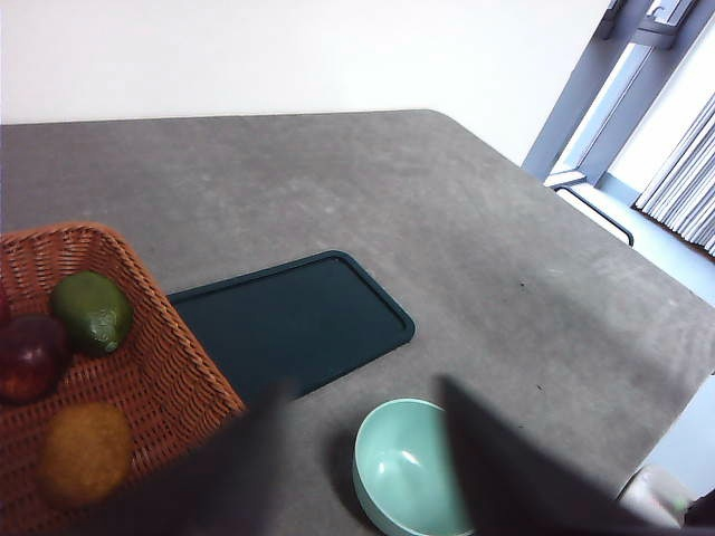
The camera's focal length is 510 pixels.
The left-right offset of the green fruit with respect to the end effector is 0.22m to the left.
The left-right offset of the red apple located at (36, 356) with respect to the end effector is 0.24m to the left.
The left-right offset of the basket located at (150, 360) with respect to the end effector is 0.19m to the left.
The approach-axis offset between the TCP and the basket is 0.27m.
